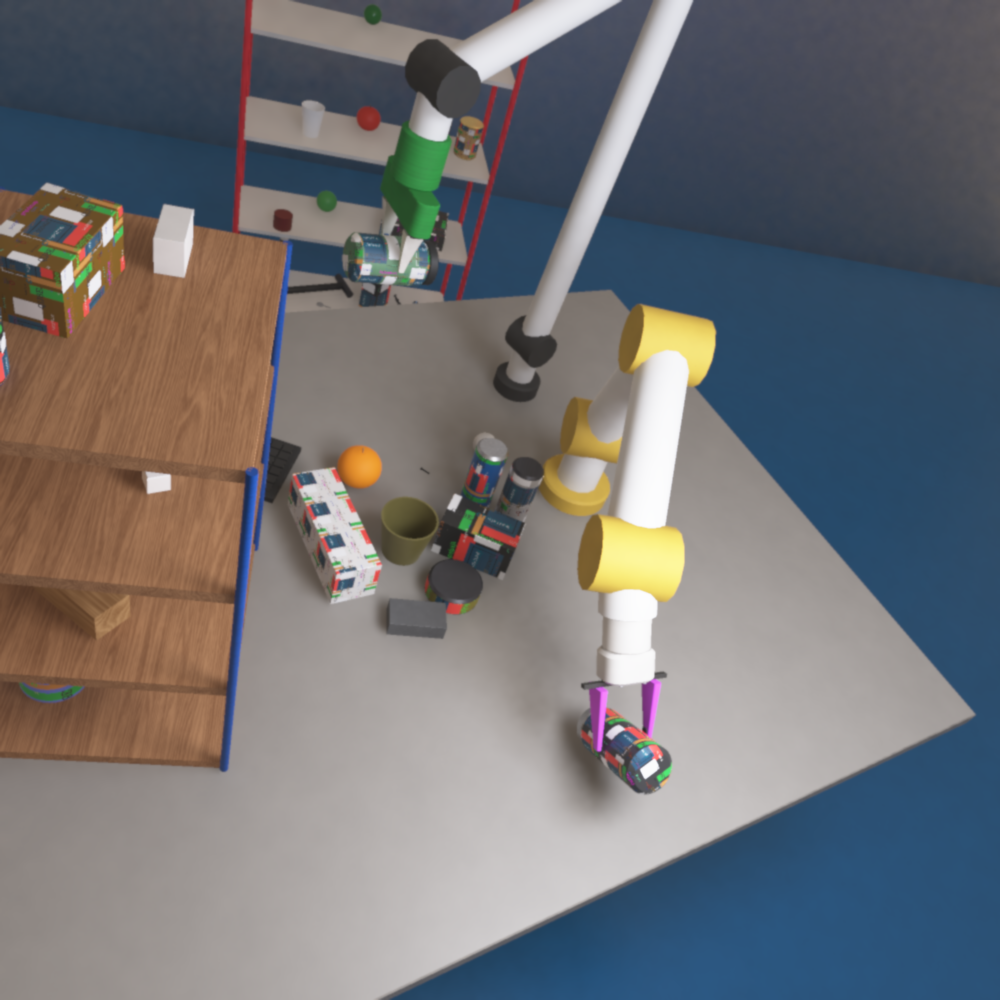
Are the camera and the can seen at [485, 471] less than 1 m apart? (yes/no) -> no
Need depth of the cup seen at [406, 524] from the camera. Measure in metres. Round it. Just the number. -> 1.4
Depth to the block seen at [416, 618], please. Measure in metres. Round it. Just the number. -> 1.3
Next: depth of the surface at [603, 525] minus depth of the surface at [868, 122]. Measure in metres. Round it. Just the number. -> -2.9
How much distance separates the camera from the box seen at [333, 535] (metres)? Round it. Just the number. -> 1.3
